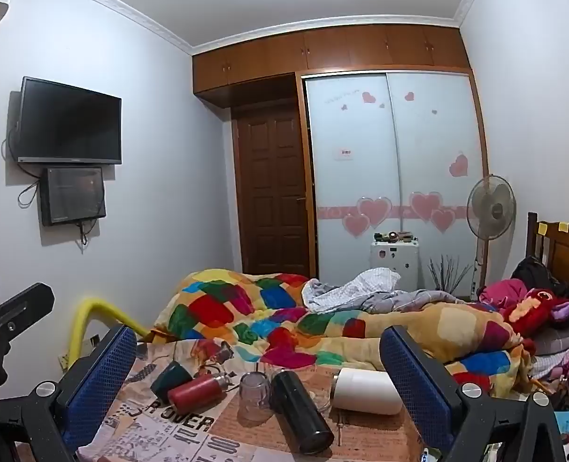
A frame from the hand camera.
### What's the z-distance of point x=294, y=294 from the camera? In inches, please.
Depth: 52.6 inches.

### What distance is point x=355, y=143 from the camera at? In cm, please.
Somewhere near 229.0 centimeters.

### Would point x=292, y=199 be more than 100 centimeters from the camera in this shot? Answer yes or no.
yes

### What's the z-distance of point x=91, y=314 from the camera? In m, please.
Point x=91, y=314 sits about 1.339 meters away.

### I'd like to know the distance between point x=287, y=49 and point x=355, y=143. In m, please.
Just about 1.063 meters.

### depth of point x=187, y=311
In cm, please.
About 103.5 centimeters from the camera.

